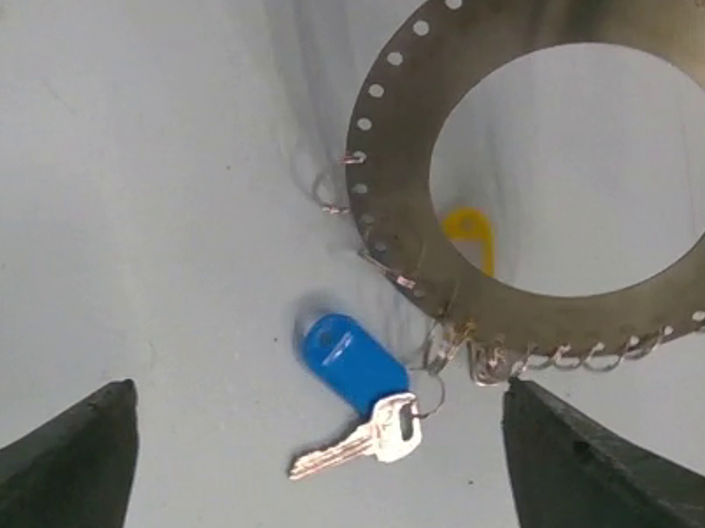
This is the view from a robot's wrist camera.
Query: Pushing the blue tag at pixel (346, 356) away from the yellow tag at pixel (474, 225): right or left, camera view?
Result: Left
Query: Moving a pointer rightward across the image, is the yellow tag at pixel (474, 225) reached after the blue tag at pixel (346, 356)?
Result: Yes
